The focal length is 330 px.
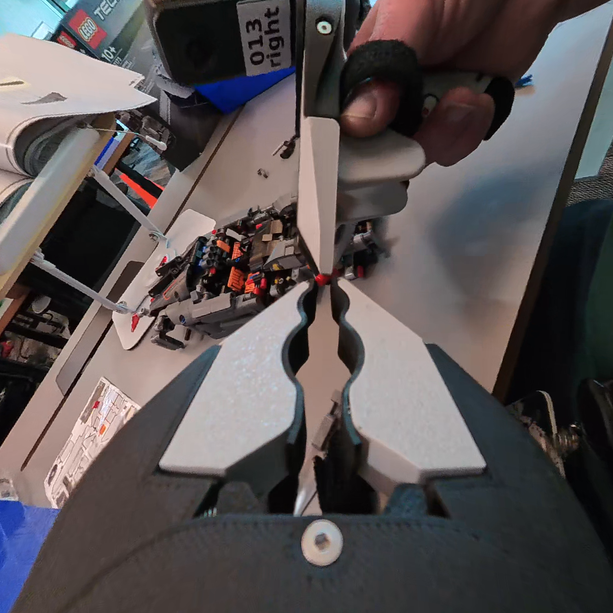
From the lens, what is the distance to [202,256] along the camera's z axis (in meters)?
0.331

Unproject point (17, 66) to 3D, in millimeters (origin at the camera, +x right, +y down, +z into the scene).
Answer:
(-382, -317, 473)

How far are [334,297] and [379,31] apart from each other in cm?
12.5

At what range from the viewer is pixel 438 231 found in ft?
0.776

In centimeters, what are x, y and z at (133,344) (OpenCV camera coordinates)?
(-23.9, 5.5, 47.2)

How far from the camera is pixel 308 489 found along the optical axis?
0.206m

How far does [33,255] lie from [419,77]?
43.7 cm

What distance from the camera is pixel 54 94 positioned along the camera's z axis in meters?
0.448

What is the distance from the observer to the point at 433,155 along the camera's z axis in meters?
0.187

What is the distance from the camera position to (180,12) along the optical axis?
0.177 metres

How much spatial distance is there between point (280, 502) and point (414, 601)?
0.192 metres

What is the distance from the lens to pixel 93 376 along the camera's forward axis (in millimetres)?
519

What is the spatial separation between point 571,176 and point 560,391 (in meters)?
0.135

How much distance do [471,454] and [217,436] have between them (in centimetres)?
5.2

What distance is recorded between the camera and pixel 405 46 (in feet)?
0.455

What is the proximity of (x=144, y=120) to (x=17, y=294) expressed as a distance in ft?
4.030

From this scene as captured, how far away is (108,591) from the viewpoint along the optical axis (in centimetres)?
4.5

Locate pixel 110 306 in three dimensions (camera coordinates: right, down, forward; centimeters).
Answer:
(-28.2, 0.3, 49.7)
